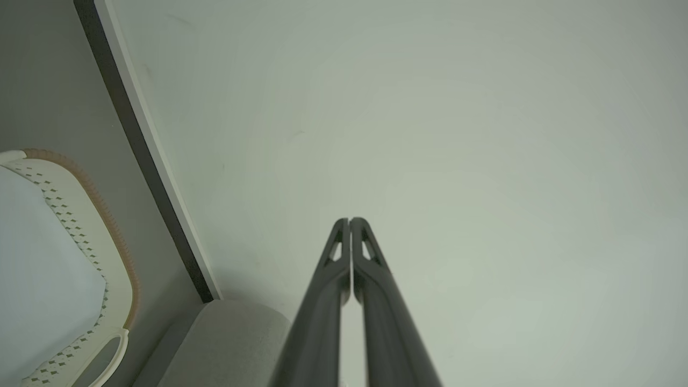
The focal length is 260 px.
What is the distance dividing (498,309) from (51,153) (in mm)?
1058

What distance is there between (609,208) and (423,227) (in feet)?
1.434

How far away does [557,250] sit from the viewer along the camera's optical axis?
2.229ft

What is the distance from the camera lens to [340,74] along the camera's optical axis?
1.612 ft

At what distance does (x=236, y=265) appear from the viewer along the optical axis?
0.768 m

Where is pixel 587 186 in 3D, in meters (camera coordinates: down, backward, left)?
(-0.041, -0.578, -0.552)

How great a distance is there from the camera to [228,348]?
0.582m

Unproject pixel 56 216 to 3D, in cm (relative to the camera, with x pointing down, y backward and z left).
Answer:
(1.8, -35.7, 41.6)

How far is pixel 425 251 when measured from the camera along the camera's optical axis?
71.2 centimetres

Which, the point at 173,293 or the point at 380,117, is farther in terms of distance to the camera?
the point at 173,293

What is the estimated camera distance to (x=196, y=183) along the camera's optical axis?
626 millimetres

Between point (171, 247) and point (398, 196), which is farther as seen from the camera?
point (171, 247)

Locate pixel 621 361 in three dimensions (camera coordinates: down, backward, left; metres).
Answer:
(0.606, -0.938, -1.061)

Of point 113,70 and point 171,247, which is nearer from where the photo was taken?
point 113,70

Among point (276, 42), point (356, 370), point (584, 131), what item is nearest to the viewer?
point (276, 42)

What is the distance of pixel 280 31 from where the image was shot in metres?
0.458

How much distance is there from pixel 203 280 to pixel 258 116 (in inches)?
21.76

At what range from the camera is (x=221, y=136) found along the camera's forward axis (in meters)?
0.562

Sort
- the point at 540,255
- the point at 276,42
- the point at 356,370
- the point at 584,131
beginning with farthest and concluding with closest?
the point at 356,370
the point at 540,255
the point at 584,131
the point at 276,42

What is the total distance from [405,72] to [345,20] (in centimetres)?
13.8

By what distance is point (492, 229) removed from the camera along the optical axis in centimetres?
66.0

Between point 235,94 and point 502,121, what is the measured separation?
1.754ft

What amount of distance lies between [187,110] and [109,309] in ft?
1.286
